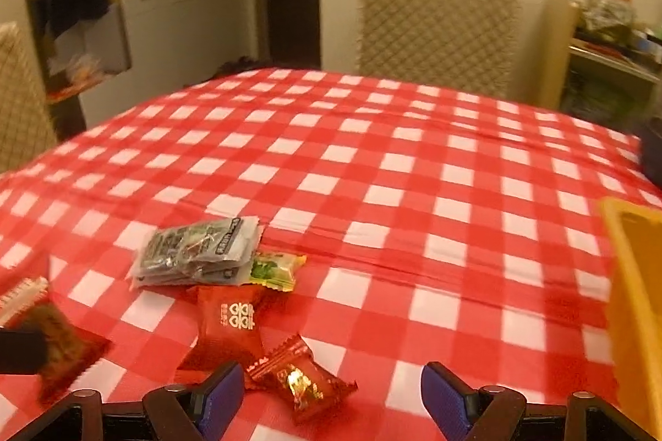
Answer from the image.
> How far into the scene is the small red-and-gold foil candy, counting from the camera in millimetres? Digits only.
182
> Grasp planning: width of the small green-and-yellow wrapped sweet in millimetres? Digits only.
26
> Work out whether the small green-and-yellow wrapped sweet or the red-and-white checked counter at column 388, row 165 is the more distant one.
red-and-white checked counter
